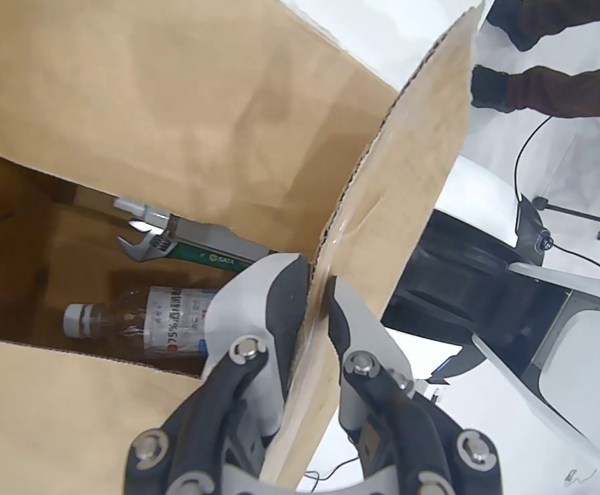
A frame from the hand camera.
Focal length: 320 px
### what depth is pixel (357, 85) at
Close to 7.1 inches.

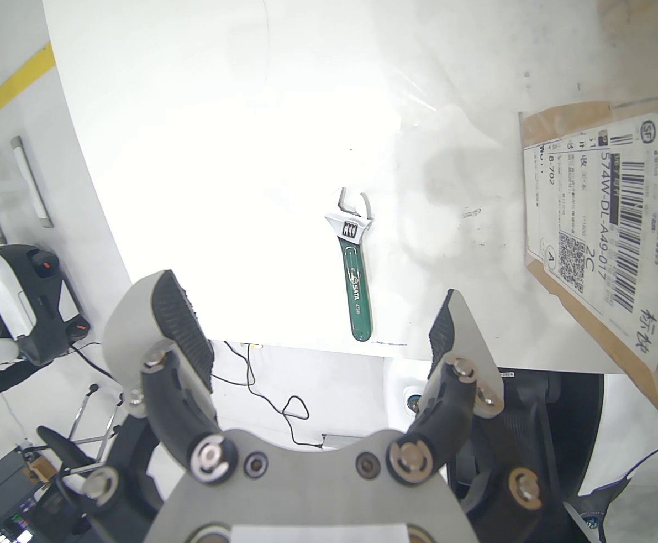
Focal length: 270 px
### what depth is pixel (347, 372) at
Close to 42.7 inches.

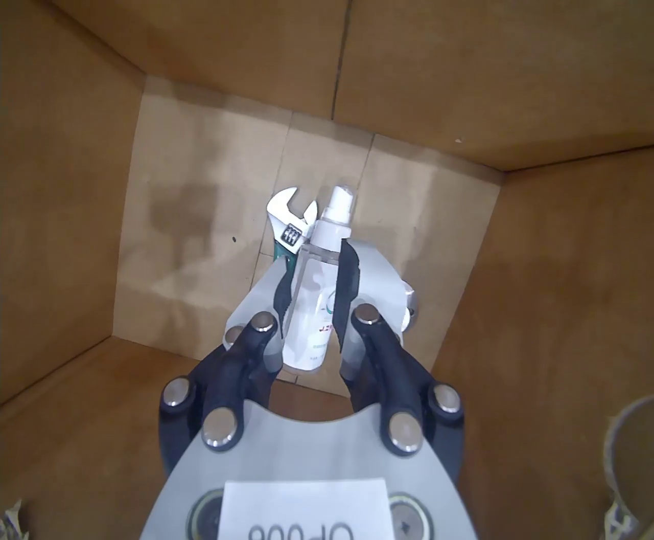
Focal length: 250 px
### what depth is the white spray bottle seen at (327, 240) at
Close to 6.6 inches.

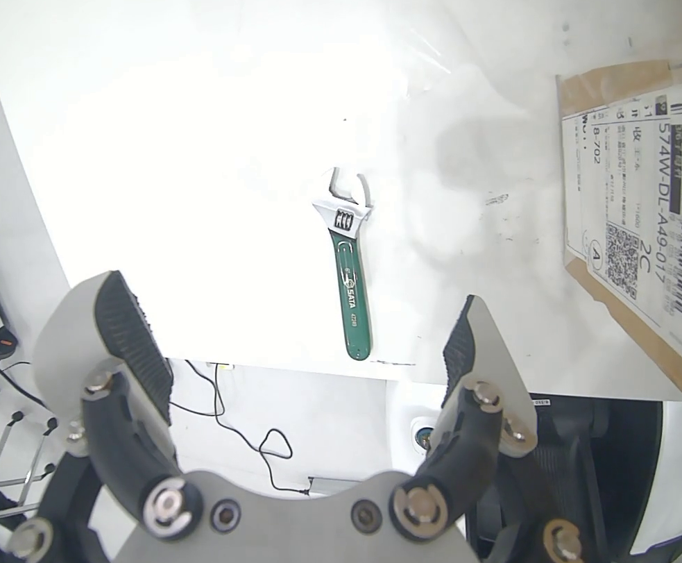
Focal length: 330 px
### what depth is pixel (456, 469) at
Close to 2.8 inches.

